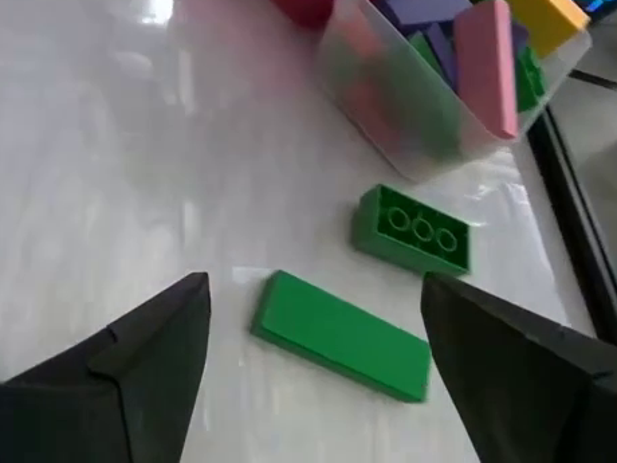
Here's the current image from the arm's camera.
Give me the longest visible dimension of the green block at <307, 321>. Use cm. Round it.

roughly 9 centimeters

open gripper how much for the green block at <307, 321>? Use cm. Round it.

roughly 3 centimeters

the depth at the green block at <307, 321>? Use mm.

roughly 202 millimeters

